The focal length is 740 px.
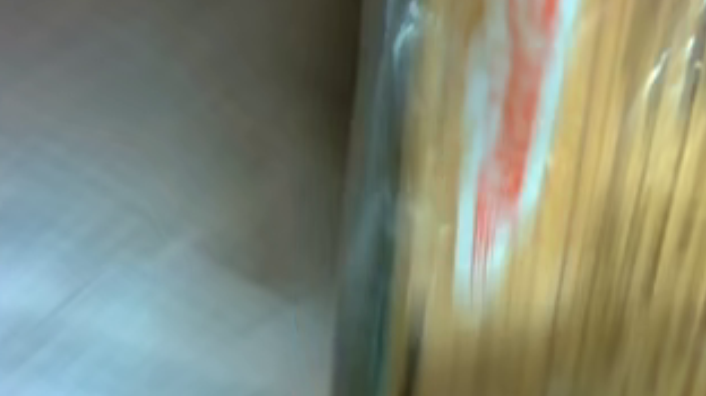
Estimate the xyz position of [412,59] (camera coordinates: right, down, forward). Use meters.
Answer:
(0.009, -0.020, 0.110)

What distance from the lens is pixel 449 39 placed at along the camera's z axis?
0.11m

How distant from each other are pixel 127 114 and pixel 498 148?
5.7 cm

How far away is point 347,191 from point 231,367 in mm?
38

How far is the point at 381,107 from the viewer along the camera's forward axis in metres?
0.11

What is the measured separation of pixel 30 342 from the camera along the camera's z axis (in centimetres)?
12.7

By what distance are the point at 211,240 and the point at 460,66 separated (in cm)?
4.9

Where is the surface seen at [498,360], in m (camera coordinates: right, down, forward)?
(0.025, 0.028, 0.124)

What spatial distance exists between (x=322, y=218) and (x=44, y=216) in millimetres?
44

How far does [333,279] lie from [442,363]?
0.02 m

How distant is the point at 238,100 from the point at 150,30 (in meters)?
0.02

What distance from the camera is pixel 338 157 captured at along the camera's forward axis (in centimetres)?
12.0

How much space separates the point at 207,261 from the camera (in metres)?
0.12

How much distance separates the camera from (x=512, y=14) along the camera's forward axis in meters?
0.11

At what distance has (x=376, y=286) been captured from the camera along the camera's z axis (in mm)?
121

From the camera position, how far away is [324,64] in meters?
0.12

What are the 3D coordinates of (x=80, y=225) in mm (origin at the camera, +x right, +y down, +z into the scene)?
(-43, 4, 122)

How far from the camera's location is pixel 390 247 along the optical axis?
4.68 inches
